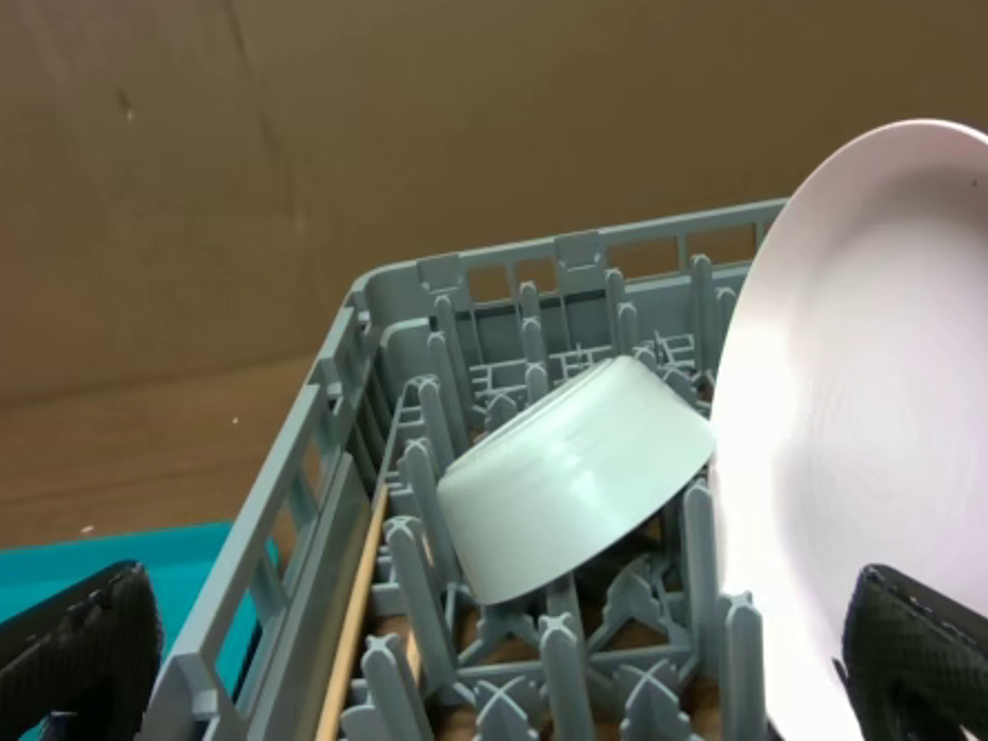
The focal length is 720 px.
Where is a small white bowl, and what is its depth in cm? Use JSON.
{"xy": [566, 477], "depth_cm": 23.8}
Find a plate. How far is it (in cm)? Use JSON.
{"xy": [937, 394], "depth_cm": 21.0}
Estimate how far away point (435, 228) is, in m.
0.59
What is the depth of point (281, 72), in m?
0.54
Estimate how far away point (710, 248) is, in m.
0.48
